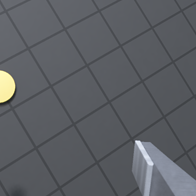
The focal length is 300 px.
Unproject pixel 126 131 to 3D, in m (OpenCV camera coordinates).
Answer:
(0.017, 0.020, 0.186)

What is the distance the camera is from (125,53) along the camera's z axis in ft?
0.635

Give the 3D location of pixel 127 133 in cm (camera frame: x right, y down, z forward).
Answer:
(1.8, 2.2, 18.6)

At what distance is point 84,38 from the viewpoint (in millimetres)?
187

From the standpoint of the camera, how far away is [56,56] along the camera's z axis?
0.179m

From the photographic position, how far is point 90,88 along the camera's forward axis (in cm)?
18.3

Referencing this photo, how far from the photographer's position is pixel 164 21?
0.675 feet

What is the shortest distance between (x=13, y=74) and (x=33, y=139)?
0.039 m

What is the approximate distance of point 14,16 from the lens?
0.574 ft

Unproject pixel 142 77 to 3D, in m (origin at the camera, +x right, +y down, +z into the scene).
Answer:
(0.028, -0.013, 0.195)

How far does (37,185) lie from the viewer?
6.51 inches

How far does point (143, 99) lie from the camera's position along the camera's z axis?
193mm

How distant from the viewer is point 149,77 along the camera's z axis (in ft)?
0.644
